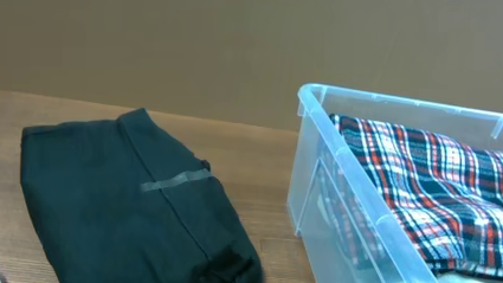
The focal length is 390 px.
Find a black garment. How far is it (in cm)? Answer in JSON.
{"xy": [150, 251], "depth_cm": 29.3}
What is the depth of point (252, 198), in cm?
44.6
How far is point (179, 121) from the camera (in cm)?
59.5
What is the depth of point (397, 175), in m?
0.351
